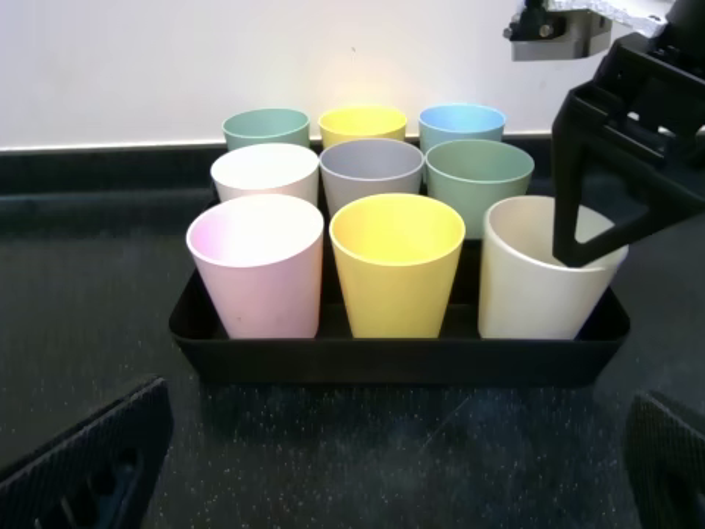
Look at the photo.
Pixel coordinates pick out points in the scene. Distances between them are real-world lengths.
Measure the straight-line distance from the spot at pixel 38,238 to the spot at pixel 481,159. Approximately 39.3 cm
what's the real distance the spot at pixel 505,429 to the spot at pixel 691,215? Approximately 14.4 cm
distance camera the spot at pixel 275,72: Approximately 44.3 cm
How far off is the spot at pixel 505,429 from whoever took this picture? Approximately 25.6 cm
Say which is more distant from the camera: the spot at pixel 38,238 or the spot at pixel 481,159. The spot at pixel 38,238
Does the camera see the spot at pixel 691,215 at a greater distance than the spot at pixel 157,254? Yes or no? No
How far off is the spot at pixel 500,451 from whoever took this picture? Approximately 24.6 cm
